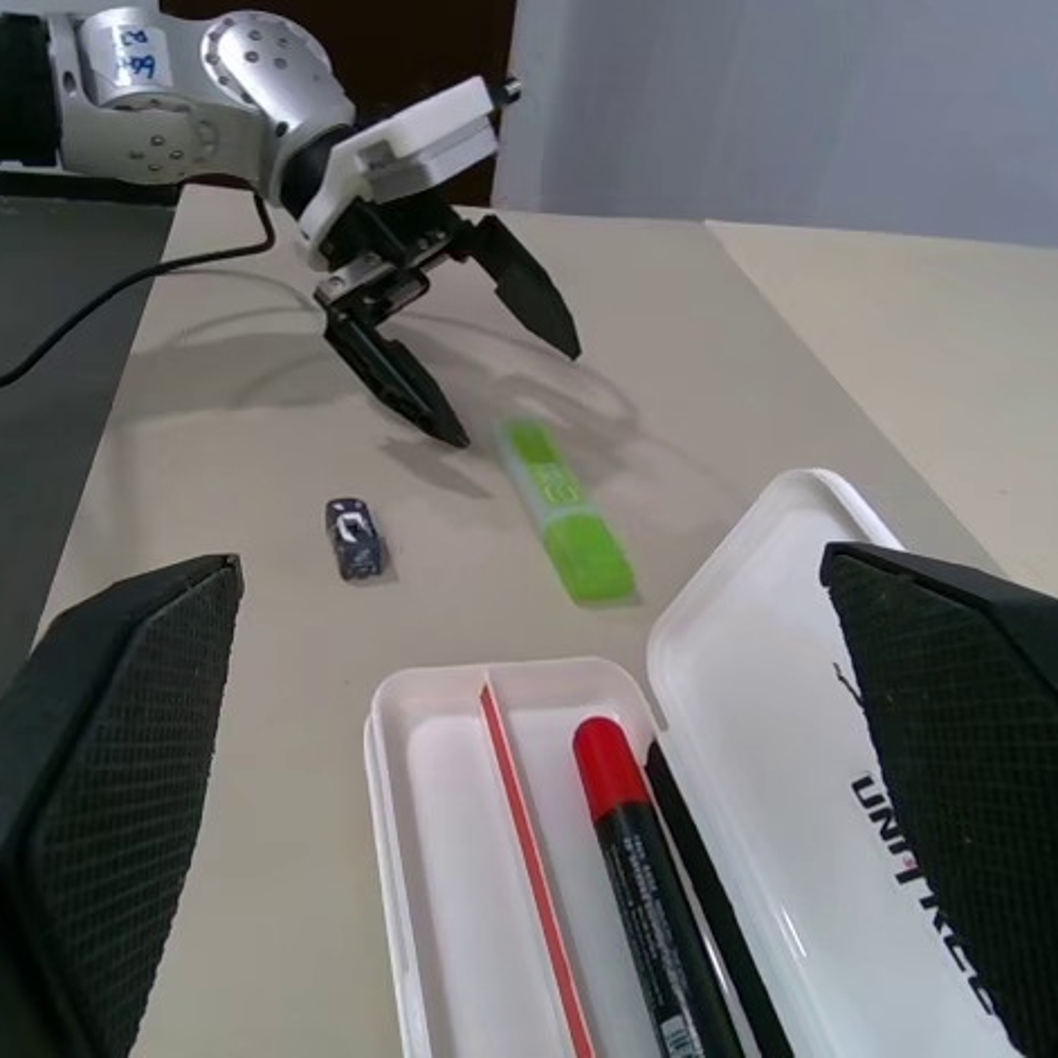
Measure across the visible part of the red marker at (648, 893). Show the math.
Physical size ≈ 1.7 cm
Opposite edges: (618, 904), (680, 882)
Size in the image = sqrt((680 - 618)^2 + (904 - 882)^2) = 66 px
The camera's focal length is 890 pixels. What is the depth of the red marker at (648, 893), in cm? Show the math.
Distance from the camera = focal length * physical size / size in the image = 890 * 1.7 / 66 = 22.9 cm
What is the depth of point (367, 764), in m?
0.269
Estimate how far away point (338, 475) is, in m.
0.388
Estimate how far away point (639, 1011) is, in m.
0.223
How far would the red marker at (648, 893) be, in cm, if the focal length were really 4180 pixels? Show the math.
Distance from the camera = focal length * physical size / size in the image = 4180 * 1.7 / 66 = 107.7 cm
